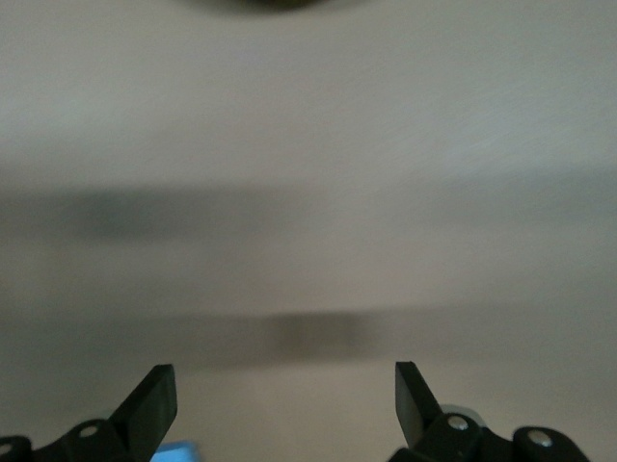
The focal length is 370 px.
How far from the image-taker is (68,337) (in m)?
0.229

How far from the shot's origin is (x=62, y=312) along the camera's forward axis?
22.7 cm

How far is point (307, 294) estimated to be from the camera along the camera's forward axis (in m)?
0.220

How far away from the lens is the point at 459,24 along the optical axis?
19.6 cm

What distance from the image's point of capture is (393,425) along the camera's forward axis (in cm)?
23.2

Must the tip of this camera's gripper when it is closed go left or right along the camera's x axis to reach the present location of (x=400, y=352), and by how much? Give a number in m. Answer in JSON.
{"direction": "right", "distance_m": 0.065}

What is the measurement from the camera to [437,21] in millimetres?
196

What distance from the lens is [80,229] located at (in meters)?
0.218

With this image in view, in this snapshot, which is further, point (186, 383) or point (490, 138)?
point (186, 383)

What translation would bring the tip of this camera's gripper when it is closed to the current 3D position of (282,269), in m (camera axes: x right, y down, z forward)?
(-0.005, -0.038, 0.055)

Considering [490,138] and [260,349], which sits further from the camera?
[260,349]

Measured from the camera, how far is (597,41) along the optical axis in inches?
7.71

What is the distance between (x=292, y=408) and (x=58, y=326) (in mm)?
154

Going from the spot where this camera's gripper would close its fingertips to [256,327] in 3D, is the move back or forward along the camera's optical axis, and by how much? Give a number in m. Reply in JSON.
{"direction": "forward", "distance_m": 0.061}

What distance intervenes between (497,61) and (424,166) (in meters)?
0.067

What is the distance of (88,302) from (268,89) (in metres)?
0.167

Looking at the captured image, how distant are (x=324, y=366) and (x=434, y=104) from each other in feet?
0.540

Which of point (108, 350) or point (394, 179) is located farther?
point (108, 350)

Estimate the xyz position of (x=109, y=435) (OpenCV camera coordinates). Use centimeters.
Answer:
(-5.5, 5.6, 10.2)

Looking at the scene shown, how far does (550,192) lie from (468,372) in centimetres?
11.6

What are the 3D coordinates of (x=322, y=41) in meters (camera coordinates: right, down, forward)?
(0.006, -0.103, 0.199)

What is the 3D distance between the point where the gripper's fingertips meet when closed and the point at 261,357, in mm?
68

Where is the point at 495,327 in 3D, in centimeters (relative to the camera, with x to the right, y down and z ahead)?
(11.0, 5.7, 22.1)

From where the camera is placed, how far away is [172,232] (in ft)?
0.712
